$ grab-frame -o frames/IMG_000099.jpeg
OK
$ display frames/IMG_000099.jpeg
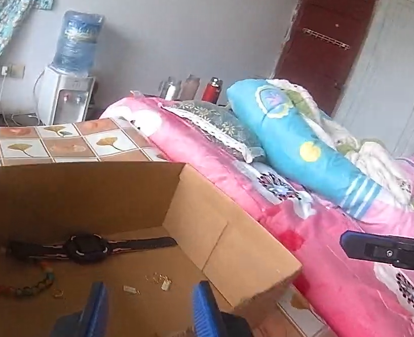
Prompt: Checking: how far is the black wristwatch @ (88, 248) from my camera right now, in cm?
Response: 34.6 centimeters.

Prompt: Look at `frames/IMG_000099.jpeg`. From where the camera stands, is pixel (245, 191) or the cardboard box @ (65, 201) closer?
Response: The cardboard box @ (65, 201).

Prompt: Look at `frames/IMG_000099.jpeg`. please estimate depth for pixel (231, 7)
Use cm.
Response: 248.1 centimeters.

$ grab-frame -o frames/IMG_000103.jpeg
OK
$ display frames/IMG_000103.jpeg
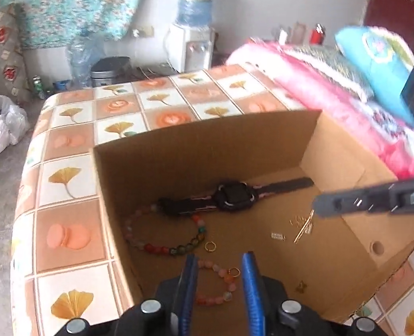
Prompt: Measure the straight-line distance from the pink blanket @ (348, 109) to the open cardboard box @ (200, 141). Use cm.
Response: 40.8 centimeters.

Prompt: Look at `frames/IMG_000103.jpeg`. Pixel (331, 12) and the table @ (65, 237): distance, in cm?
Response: 291.4 centimeters.

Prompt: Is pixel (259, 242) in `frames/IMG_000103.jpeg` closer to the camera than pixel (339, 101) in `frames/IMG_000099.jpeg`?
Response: Yes.

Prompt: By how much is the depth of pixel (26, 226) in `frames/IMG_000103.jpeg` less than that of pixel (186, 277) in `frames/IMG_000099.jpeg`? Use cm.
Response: 13.6 centimeters.

